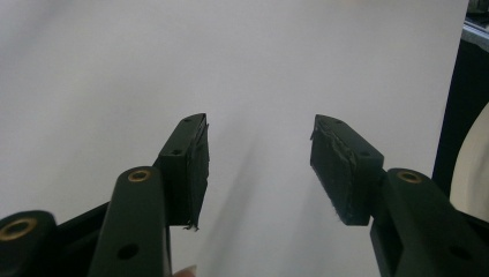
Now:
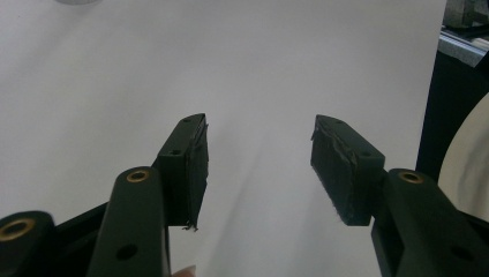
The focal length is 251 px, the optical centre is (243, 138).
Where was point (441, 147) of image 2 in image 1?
[455, 143]
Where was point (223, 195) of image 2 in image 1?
[223, 197]
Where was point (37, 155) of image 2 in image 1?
[21, 151]
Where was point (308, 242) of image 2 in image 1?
[314, 250]
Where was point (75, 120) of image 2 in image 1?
[63, 113]
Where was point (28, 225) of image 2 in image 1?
on the gripper
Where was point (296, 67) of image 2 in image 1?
[305, 57]
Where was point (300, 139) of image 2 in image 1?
[307, 136]
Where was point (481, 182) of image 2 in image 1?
out of view
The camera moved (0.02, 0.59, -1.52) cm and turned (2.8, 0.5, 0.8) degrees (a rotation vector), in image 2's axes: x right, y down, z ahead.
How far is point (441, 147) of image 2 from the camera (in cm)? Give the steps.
In image 1: (455, 143)
Lens distortion: small
With the camera's turn undone = (455, 143) rotated by (-2.8, -0.5, -0.8) degrees = (452, 152)
Shift in x = 452 - 441 = 11 px
Pixels from centre = 452 - 243 = 209 px
Depth = (focal length * move right - pixels from centre * move ahead) / shift = (251 * 0.02 - 209 * (-1.52)) / 11 = (5.02 - (-317.68)) / 11 = 322.7 / 11 = 29.3 cm
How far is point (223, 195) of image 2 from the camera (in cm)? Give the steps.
In image 1: (223, 197)
Lens distortion: small
With the camera's turn undone = (223, 197) rotated by (-2.8, -0.5, -0.8) degrees = (221, 210)
Shift in y = 210 - 195 = 15 px
Pixels from centre = 210 - 138 = 72 px
Depth = (focal length * move down - pixels from centre * move ahead) / shift = (251 * 0.59 - 72 * (-1.52)) / 15 = (148.09 - (-109.44)) / 15 = 257.53 / 15 = 17.2 cm
